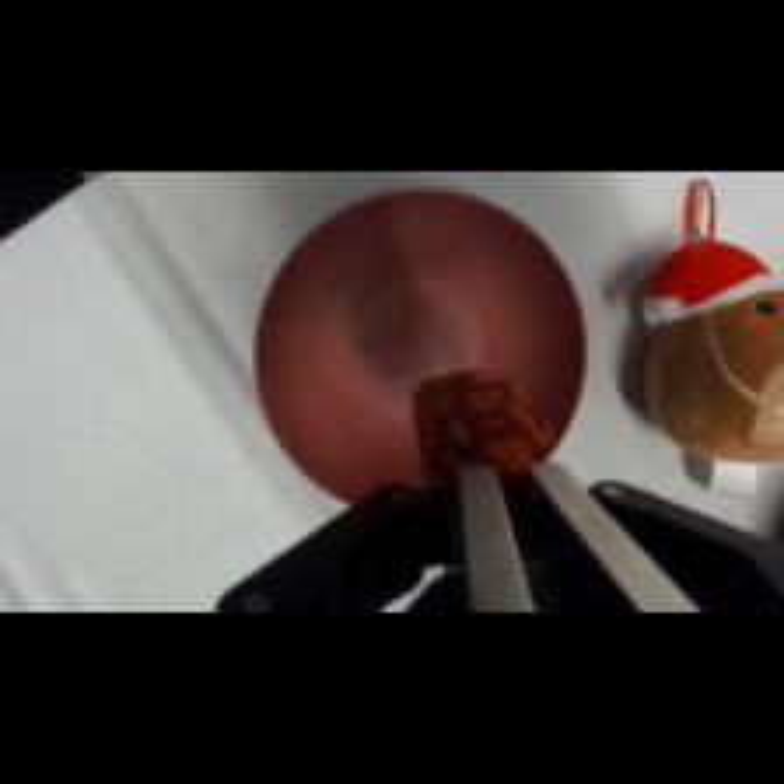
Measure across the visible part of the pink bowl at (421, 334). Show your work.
Physical size ≈ 17.1 cm
Edges: (255, 384), (569, 285)
Size in pixels = sqrt((569 - 255)^2 + (384 - 285)^2) = 329 px
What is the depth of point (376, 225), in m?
0.225
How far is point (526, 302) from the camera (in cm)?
24.6
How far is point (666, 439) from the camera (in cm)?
29.8
